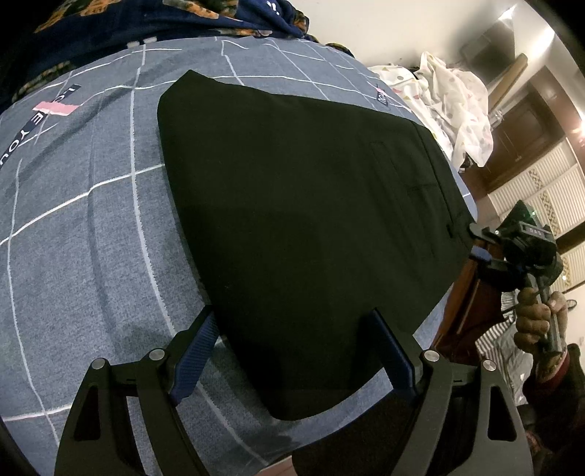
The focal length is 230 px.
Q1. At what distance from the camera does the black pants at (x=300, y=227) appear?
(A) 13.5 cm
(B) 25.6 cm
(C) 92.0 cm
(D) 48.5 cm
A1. (A)

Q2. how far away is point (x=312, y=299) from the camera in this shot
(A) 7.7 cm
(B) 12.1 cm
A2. (B)

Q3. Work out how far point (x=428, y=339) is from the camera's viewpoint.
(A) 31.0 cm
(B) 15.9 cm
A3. (B)

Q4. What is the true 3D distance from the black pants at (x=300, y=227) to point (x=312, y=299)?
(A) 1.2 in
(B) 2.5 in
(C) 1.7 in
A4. (C)

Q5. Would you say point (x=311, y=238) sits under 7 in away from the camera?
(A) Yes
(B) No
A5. (A)

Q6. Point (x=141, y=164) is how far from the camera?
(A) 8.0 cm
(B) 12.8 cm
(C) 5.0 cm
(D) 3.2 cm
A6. (B)

